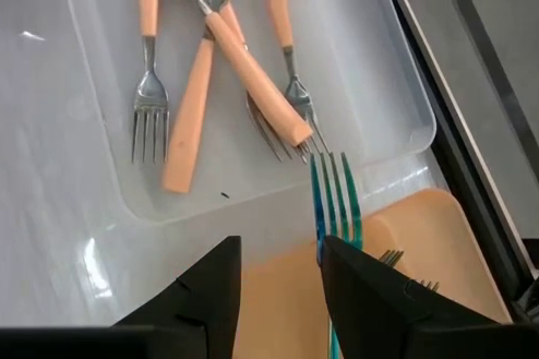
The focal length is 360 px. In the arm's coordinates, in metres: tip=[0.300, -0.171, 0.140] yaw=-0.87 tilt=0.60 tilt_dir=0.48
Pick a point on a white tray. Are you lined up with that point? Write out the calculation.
White tray: pixel (360, 76)
Going straight down, the gripper lands at: (240, 267)
Offset right in the image: about 0.088 m
Offset up in the image: about 0.144 m
Image right, in the arm's axes = (cos(yaw), sin(yaw)) = (cos(-0.87), sin(-0.87)) = (0.645, -0.764)
Image up, in the arm's axes = (-sin(yaw), cos(yaw)) = (0.764, 0.645)
Move = offset right * image right + offset up * image up = 0.088 * (0.645, -0.764) + 0.144 * (0.764, 0.645) = (0.167, 0.026) m
Target = tip + move = (0.300, -0.171) + (0.167, 0.026) = (0.467, -0.145) m
Length of the move = sqrt(0.167^2 + 0.026^2) = 0.169 m
Lined up (within 0.02 m)? 0.169 >= 0.02, so no
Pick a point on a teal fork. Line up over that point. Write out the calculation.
Teal fork: pixel (338, 217)
Going straight down, the gripper lands at: (240, 267)
Offset right in the image: about 0.045 m
Offset up in the image: about 0.025 m
Image right, in the arm's axes = (cos(yaw), sin(yaw)) = (cos(-0.87), sin(-0.87)) = (0.645, -0.764)
Image up, in the arm's axes = (-sin(yaw), cos(yaw)) = (0.764, 0.645)
Move = offset right * image right + offset up * image up = 0.045 * (0.645, -0.764) + 0.025 * (0.764, 0.645) = (0.048, -0.018) m
Target = tip + move = (0.300, -0.171) + (0.048, -0.018) = (0.348, -0.189) m
Length of the move = sqrt(0.048^2 + (-0.018)^2) = 0.051 m
Lined up already (within 0.02 m)? 0.051 >= 0.02, so no
